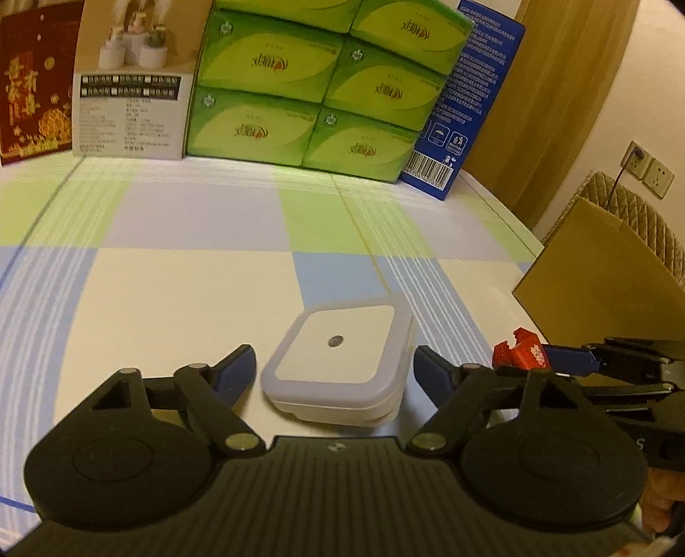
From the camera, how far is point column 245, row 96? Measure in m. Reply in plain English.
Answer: In camera coordinates, point column 245, row 96 has a depth of 0.274 m.
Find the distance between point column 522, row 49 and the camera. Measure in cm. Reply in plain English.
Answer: The distance from the camera to point column 522, row 49 is 43.6 cm.
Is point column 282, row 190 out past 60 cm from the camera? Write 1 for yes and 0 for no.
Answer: 0
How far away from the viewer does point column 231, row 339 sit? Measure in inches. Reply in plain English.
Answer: Seen from the camera, point column 231, row 339 lies at a depth of 6.7 in.
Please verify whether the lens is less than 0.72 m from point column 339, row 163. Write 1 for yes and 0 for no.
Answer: 1
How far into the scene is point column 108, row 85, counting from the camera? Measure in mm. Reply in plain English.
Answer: Point column 108, row 85 has a depth from the camera of 206 mm.
